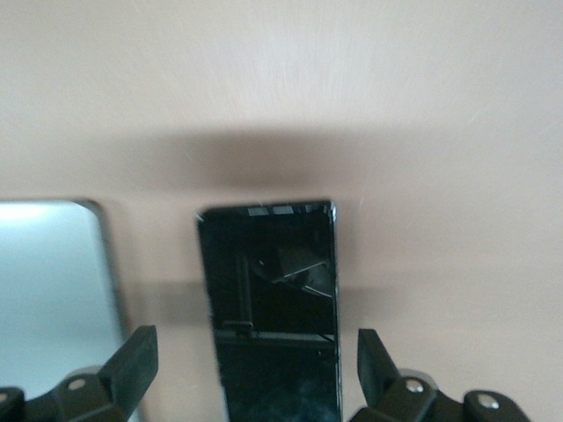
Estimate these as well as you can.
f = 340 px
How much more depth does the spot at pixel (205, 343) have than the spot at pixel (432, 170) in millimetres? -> 31 millimeters
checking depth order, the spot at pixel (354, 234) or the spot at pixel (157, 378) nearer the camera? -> The spot at pixel (354, 234)
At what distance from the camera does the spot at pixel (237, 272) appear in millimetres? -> 166 millimeters
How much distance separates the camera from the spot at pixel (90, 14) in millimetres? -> 150 millimeters
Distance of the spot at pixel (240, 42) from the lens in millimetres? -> 152 millimeters
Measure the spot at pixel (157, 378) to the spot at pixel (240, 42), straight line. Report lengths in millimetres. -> 192 millimeters
